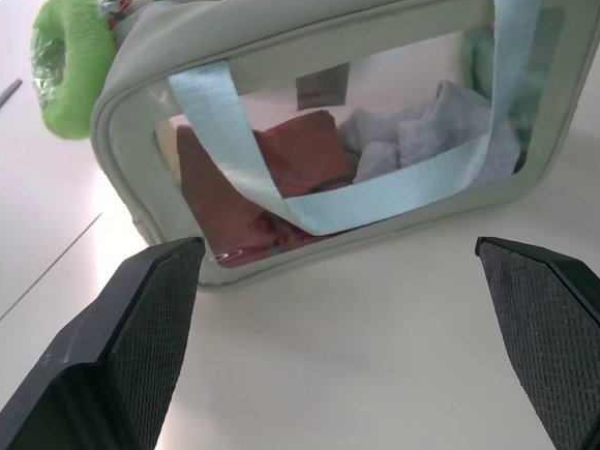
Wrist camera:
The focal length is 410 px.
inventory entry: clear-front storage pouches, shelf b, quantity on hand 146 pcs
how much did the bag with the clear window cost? i can't tell its price from the photo.
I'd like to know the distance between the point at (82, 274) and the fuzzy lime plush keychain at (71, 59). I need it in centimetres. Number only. 15.8
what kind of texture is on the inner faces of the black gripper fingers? a fine grid-like texture
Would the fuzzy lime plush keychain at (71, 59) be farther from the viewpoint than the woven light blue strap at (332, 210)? Nope.
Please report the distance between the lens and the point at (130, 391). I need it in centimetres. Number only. 6.4
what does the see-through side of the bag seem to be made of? it looks like clear, flexible plastic.
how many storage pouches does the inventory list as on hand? 146 pcs
